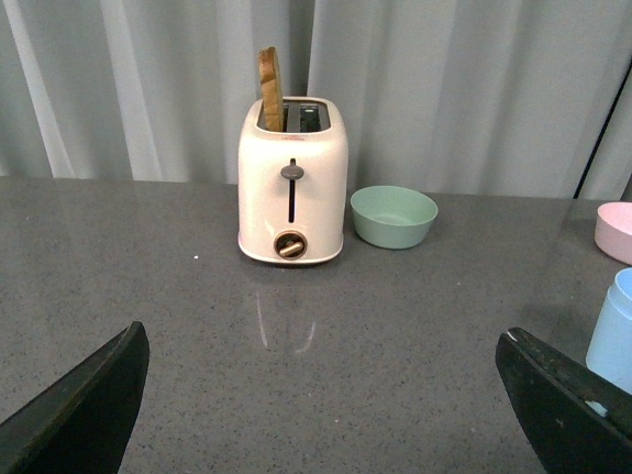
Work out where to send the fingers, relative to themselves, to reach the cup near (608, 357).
Estimate: 28.7 cm to the right, 21.1 cm down and 21.1 cm forward.

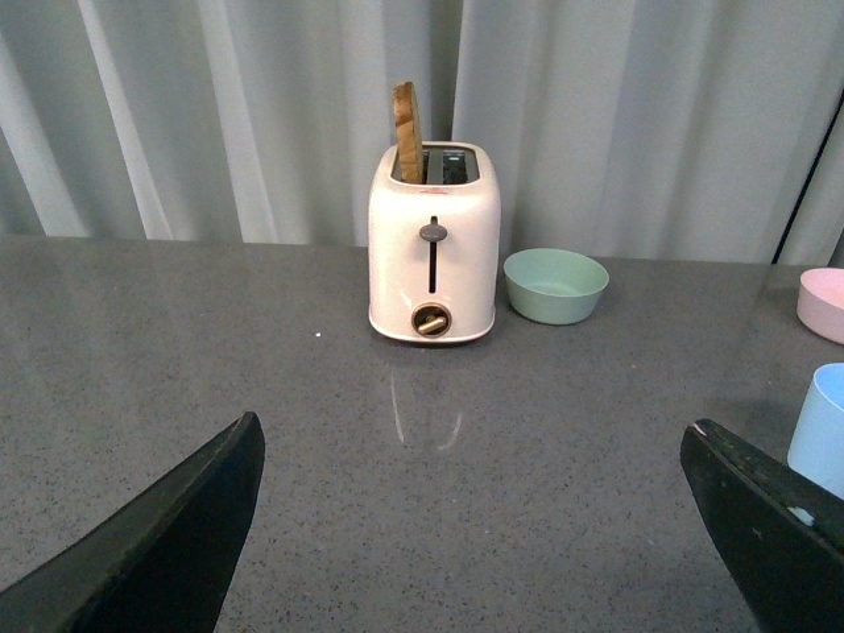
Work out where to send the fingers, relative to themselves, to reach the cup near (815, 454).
Estimate: 28.5 cm to the right, 20.8 cm down and 20.9 cm forward.

